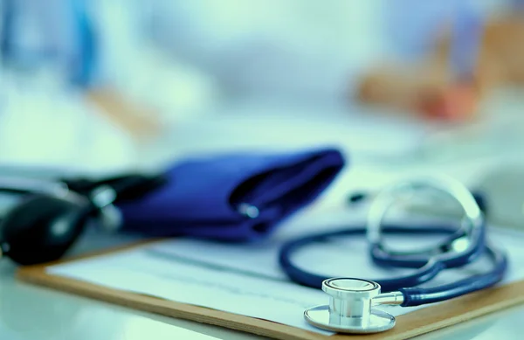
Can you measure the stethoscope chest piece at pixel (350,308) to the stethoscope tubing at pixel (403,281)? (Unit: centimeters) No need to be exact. 7 centimeters
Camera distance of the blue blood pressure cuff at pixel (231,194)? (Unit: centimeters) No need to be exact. 85 centimeters
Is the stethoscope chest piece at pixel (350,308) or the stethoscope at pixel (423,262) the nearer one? the stethoscope chest piece
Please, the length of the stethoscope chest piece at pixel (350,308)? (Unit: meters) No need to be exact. 0.04 meters
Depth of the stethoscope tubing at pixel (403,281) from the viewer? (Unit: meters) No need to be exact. 0.67 meters
